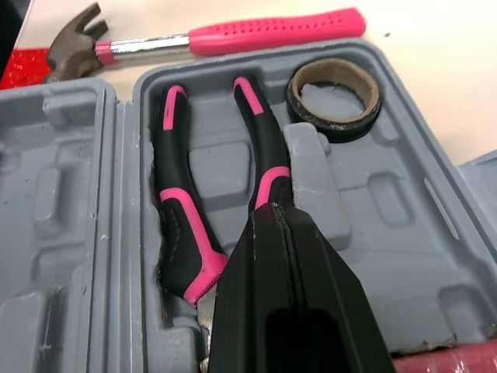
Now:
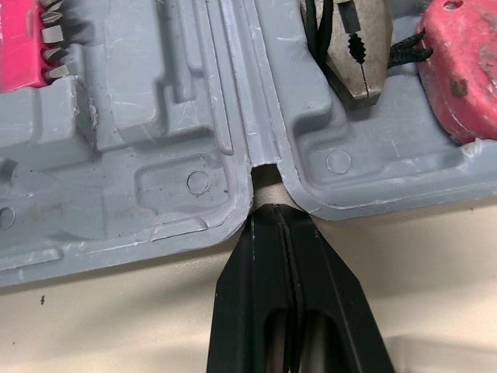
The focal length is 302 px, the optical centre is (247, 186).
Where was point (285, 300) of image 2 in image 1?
on the gripper
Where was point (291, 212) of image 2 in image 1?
on the gripper
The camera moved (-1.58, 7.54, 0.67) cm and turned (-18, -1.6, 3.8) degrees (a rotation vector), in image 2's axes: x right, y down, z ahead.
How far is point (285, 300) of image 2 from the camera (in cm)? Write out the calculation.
In image 1: it moves with the camera, so can't triangulate
Depth ~ 5.9 cm
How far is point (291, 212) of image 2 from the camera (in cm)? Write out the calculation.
In image 1: it moves with the camera, so can't triangulate
Depth ~ 8.6 cm
